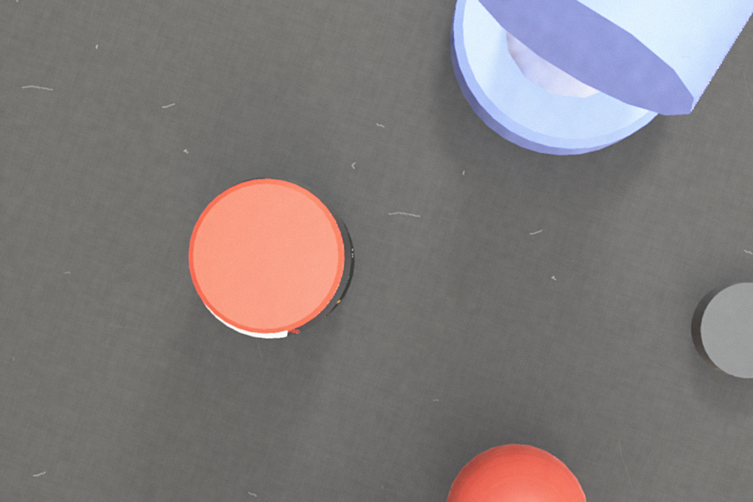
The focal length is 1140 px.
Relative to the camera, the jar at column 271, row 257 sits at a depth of 17.7 inches.
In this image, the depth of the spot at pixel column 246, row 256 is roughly 17.7 inches.
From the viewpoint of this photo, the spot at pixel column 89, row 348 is 21.6 inches away.
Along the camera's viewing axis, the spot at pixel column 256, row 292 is 17.7 inches out.
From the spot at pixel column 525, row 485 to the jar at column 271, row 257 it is 6.0 inches.
